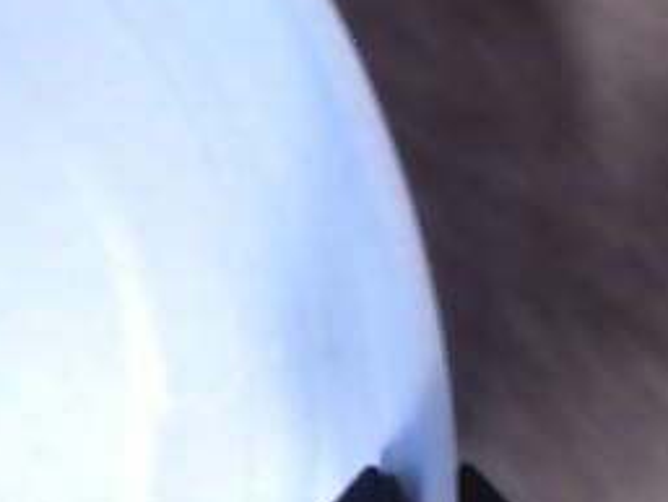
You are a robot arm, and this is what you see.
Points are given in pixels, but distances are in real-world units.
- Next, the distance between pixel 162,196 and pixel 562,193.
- 49 millimeters
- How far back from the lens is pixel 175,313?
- 144 millimeters
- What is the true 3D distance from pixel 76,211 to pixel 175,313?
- 18 millimeters
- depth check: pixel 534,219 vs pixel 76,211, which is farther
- pixel 76,211
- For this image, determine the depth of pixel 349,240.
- 130 millimeters
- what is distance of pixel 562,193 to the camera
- 123 millimeters
